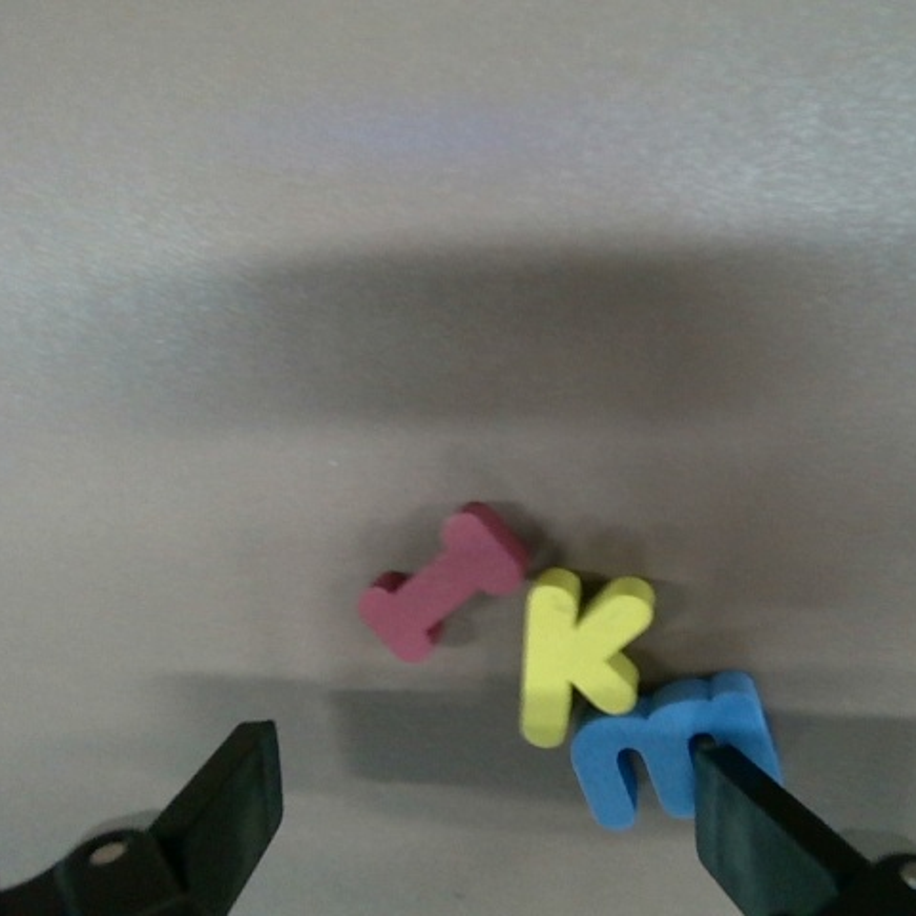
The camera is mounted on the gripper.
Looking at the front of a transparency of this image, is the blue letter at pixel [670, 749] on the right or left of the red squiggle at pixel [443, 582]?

right

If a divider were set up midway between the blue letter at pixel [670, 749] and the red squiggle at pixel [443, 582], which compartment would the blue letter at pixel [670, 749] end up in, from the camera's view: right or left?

right

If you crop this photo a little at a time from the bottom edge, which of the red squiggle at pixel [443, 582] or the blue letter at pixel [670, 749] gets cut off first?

the blue letter

